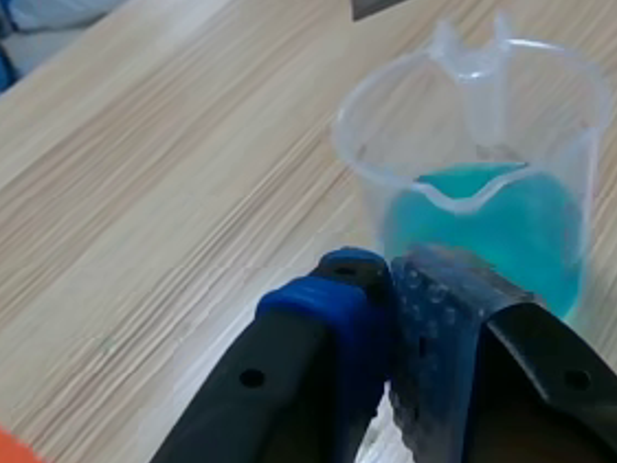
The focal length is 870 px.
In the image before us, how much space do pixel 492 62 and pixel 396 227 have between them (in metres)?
0.08

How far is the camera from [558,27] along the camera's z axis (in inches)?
18.67

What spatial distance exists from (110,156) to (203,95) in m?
0.06

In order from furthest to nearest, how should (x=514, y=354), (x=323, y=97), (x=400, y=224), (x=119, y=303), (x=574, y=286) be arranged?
(x=323, y=97), (x=119, y=303), (x=574, y=286), (x=400, y=224), (x=514, y=354)

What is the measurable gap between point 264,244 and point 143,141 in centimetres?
11.3

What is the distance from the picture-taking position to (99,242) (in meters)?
0.41

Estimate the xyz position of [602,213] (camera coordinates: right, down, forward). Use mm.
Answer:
(127, -7, 370)

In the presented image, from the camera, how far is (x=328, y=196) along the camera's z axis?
1.340ft

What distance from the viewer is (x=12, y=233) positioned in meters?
0.43

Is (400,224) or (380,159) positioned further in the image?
(380,159)

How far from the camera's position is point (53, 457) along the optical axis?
12.92 inches

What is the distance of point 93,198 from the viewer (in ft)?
1.44

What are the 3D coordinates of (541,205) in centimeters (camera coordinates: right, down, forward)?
(7.6, -0.8, 28.0)

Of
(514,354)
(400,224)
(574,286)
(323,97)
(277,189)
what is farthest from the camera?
(323,97)

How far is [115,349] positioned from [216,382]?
0.955 ft

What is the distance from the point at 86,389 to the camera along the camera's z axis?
0.35m

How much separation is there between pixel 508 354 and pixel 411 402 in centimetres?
2.6

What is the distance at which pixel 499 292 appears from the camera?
98mm

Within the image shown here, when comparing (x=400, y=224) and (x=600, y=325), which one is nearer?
(x=400, y=224)

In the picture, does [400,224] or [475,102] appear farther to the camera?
[475,102]

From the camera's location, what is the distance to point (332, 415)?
0.319ft

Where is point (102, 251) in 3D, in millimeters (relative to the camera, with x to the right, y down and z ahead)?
(-97, 10, 407)
